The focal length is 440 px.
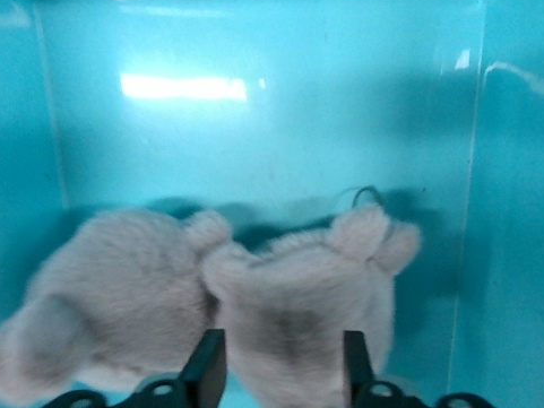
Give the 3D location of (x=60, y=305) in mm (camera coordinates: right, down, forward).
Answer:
(-84, 41, 182)

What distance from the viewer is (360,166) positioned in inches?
9.00

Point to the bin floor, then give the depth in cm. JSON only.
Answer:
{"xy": [283, 88], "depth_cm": 22.2}

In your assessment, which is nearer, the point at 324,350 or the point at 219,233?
the point at 324,350

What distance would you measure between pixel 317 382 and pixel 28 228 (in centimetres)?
15.7

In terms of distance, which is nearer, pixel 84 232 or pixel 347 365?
pixel 347 365

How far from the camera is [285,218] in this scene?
240 mm

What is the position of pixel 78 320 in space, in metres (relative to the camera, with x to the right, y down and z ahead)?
(-0.077, 0.047, 0.183)

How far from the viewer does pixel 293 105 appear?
22.4 cm

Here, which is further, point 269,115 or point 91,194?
point 91,194

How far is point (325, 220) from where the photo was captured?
0.24m

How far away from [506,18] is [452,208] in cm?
9.6

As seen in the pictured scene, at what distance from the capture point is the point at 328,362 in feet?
0.56

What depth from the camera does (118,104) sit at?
0.23 metres

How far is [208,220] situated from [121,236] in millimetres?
40

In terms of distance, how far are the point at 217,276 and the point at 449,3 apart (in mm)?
169

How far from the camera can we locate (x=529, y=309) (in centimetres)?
16.8

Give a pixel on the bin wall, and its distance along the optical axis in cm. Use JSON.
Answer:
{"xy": [534, 155], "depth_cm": 16.5}

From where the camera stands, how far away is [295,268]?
0.18 m
